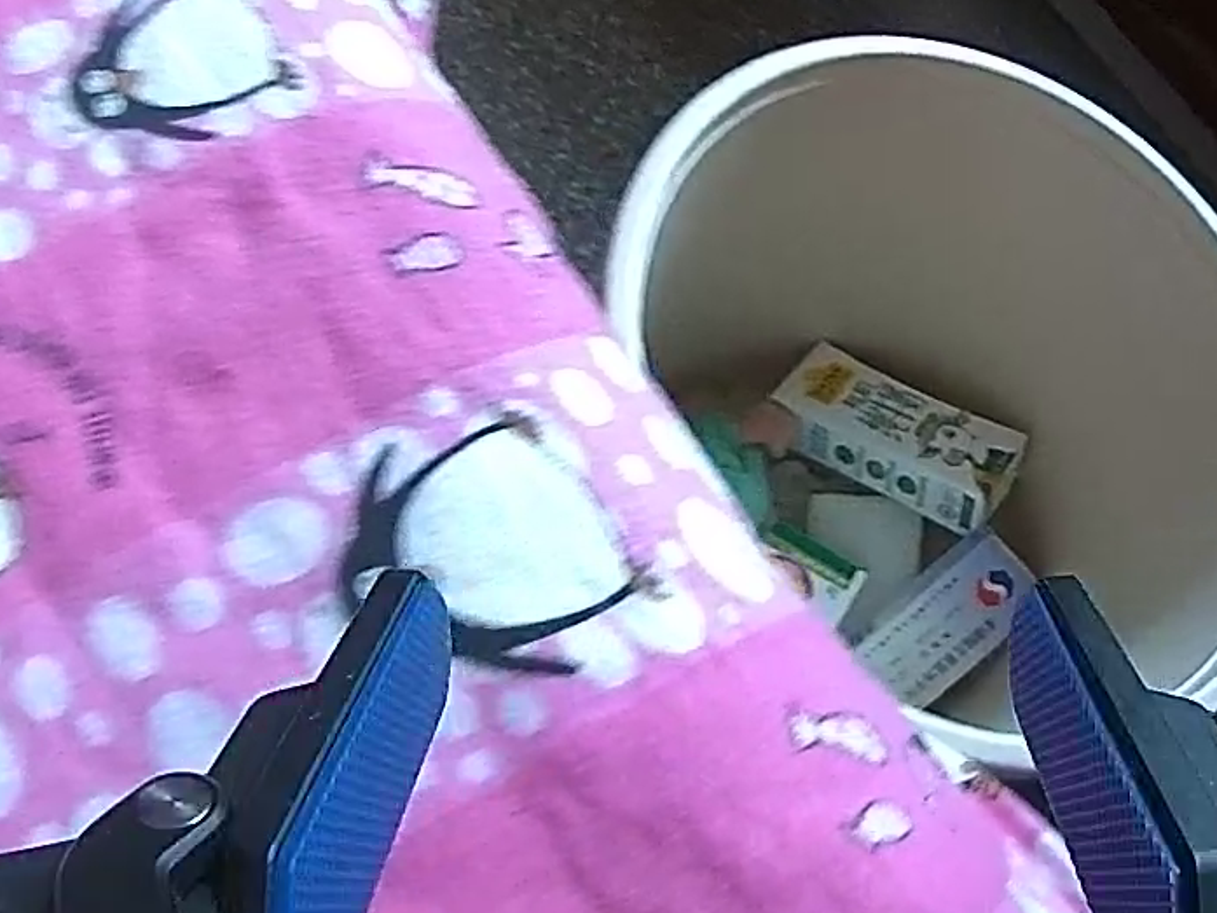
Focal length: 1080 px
camera fixed. does the small box at (863, 421) move left or right to get centred horizontally?
A) right
B) left
Answer:
B
Can you confirm whether the small box at (863, 421) is wider than 0.9 inches?
A) No
B) Yes
Answer:
B
